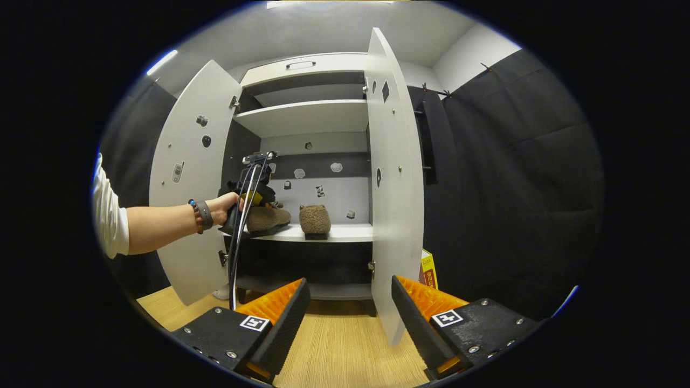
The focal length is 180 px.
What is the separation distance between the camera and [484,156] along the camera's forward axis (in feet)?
2.228

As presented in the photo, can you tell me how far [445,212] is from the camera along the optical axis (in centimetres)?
84.8

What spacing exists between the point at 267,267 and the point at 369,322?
0.444 meters

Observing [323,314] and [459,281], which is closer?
[323,314]

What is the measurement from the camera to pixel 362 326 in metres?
0.398

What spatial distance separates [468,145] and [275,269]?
121.4 centimetres

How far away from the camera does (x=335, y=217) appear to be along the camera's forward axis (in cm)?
75.6

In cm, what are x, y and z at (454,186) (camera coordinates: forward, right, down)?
(84.7, 62.5, -7.5)

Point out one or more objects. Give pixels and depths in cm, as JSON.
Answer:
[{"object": "yellow box", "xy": [428, 270], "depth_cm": 46.6}, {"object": "higher shelf", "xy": [302, 116], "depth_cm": 54.7}, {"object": "held shoe", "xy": [268, 219], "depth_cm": 42.4}, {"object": "resting shoe", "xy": [315, 218], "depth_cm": 40.2}]

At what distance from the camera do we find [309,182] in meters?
0.751

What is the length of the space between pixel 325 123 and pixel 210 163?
1.507 ft

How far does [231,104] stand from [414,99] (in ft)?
3.558

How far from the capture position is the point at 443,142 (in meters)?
0.877

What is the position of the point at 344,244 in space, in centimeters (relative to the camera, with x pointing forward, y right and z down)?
(69.4, -0.8, 22.1)

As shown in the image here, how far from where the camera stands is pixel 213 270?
0.355 m

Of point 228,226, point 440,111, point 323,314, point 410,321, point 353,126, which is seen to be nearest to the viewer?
point 410,321

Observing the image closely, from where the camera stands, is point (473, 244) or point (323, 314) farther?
point (473, 244)

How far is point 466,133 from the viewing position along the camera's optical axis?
2.563 feet
